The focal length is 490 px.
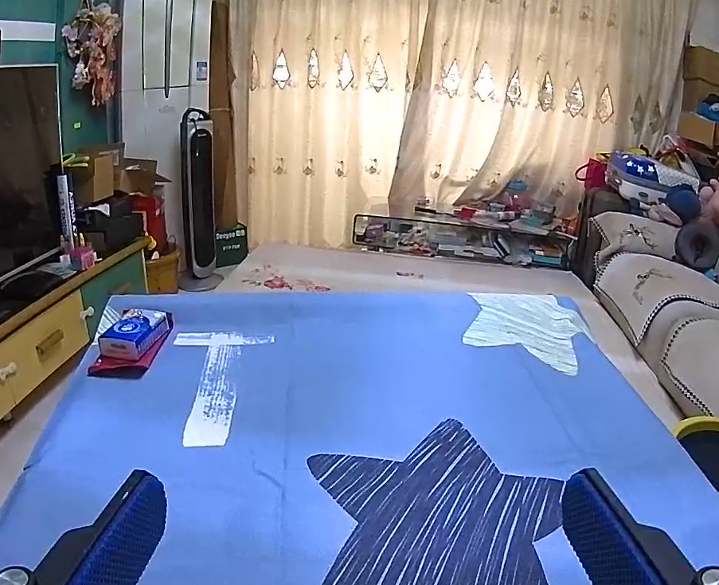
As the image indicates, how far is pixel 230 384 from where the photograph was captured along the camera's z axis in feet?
1.558

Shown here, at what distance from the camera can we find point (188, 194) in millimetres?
2518

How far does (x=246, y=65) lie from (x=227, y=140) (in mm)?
507

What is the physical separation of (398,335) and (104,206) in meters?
1.942

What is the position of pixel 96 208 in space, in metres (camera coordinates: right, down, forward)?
(-1.178, -0.404, 1.967)

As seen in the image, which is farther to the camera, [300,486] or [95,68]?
[95,68]

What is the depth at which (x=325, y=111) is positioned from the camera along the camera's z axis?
9.571 feet

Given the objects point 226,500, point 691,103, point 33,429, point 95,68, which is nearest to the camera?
point 226,500

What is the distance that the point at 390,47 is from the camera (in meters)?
2.750

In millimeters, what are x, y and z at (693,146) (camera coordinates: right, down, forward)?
(1949, -917, 2314)

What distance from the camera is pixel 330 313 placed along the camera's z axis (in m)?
0.612

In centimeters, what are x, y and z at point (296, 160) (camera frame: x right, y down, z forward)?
(-39.7, -84.3, 303.2)

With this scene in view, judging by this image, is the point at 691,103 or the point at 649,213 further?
the point at 691,103

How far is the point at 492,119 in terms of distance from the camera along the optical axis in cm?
283.2

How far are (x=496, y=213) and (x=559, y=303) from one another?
2.281 metres

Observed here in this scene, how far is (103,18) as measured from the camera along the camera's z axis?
2057 mm

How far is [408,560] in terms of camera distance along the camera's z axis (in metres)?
0.287

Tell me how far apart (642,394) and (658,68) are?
226.5 cm

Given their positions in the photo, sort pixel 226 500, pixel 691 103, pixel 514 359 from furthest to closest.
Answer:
pixel 691 103, pixel 514 359, pixel 226 500

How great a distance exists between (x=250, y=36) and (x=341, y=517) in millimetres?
3098

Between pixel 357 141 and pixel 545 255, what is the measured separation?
52.55 inches

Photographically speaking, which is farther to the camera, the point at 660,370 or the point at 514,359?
the point at 660,370

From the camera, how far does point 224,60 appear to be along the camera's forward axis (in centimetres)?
274.9
